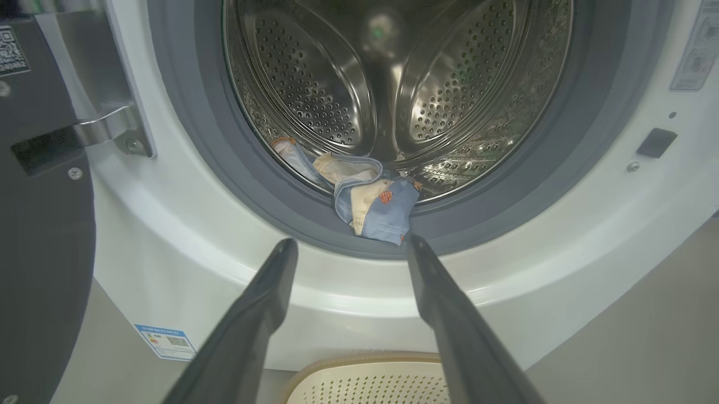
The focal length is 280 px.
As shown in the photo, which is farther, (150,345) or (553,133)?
(150,345)

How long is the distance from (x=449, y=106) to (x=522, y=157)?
0.900 ft

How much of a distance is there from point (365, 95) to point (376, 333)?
0.37 m

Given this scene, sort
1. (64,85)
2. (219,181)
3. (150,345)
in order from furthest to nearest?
(150,345)
(219,181)
(64,85)

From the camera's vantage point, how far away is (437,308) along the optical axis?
80 millimetres

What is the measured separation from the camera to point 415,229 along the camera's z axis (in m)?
0.28

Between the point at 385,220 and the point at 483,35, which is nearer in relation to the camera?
the point at 385,220

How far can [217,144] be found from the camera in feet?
0.66

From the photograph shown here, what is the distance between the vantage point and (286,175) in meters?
0.28

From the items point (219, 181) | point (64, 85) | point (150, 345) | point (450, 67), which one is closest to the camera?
point (64, 85)

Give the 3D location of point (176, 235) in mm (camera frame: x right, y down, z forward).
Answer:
(-163, 37, 243)

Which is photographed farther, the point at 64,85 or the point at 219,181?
the point at 219,181

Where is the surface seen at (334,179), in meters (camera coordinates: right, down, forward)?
(-0.028, -0.017, 0.320)

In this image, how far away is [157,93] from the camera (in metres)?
0.17

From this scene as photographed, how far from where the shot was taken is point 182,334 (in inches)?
13.74

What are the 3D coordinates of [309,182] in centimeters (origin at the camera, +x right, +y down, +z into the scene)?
(-5.5, -1.3, 30.8)

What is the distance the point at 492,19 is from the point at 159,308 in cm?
60.6

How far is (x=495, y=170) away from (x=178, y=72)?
0.918 feet

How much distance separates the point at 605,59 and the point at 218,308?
41.0 centimetres

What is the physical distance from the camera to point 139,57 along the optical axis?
16.0cm

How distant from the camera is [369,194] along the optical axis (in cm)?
28.9

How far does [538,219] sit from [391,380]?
0.30 m

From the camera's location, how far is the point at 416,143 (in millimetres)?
535
